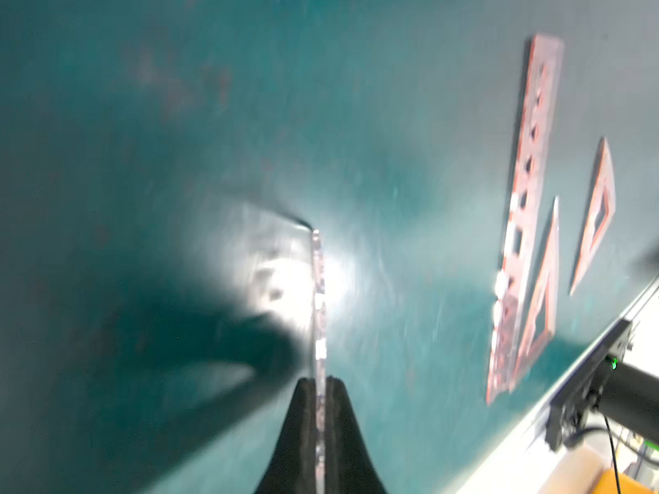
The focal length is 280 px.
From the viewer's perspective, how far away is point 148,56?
0.059 metres

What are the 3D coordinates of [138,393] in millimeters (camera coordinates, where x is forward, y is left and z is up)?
(75, 52, -37)

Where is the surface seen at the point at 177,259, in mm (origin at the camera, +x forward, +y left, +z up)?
(72, 40, -3)

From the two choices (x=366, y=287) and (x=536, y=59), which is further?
(x=536, y=59)

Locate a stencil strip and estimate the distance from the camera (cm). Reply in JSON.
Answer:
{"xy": [525, 213], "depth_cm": 17.0}

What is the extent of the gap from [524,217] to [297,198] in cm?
15.4

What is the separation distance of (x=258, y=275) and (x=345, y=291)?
3.6 centimetres

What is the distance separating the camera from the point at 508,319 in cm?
19.0

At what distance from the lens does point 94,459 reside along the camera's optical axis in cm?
7.3

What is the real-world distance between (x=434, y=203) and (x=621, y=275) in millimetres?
358

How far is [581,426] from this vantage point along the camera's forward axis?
1.048 feet

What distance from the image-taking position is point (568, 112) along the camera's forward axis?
0.171 m

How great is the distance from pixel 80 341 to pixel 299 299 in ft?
0.191

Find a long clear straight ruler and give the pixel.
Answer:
(319, 299)

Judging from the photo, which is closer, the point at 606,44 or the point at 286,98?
the point at 286,98

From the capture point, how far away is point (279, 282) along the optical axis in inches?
3.55

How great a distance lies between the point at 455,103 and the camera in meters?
0.116

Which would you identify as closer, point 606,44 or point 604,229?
point 606,44

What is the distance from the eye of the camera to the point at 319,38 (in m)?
0.079
